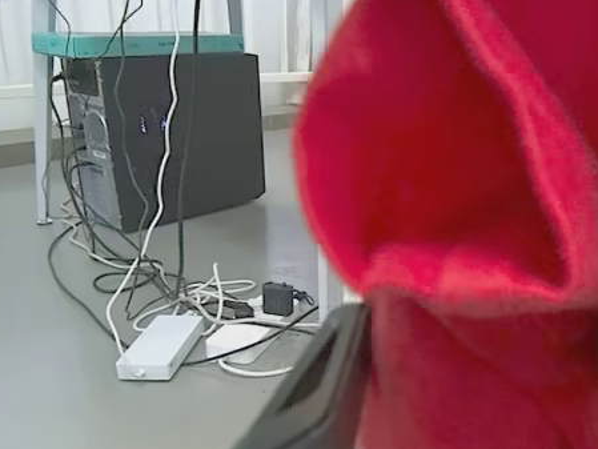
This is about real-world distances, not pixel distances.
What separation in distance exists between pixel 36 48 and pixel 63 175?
39.8cm

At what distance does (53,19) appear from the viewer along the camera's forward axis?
201.7 centimetres

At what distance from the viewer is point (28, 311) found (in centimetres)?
156.6

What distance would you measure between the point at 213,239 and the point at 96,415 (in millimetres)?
922

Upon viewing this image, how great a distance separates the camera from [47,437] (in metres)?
1.10

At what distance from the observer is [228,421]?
1099mm

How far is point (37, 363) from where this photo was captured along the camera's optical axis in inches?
52.75

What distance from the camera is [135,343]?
132.0 centimetres

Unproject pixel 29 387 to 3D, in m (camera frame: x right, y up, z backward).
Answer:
(-0.448, -0.283, -1.256)

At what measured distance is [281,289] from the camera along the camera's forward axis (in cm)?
141.3

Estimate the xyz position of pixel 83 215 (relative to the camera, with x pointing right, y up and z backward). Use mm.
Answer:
(-584, 17, -2082)

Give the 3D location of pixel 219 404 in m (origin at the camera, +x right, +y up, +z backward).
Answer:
(-0.132, -0.304, -1.151)

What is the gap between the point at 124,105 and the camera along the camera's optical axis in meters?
1.93

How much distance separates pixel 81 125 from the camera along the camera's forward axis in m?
2.02
